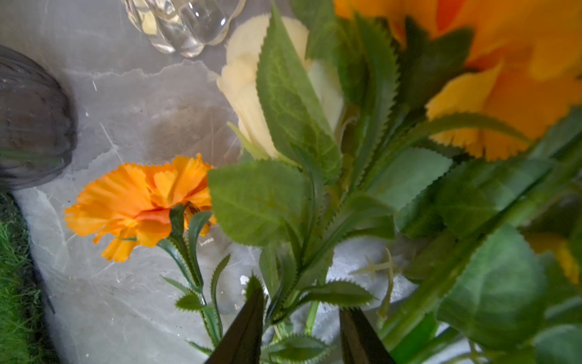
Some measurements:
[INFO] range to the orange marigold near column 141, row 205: 10.5 cm
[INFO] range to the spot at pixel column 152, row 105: 15.4 cm
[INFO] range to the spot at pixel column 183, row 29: 12.9 cm
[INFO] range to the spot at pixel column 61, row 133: 16.4 cm
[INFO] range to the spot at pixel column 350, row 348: 6.7 cm
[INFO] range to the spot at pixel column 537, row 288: 7.3 cm
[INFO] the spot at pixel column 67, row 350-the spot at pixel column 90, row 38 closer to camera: the spot at pixel column 90, row 38
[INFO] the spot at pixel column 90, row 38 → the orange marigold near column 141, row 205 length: 15.6 cm
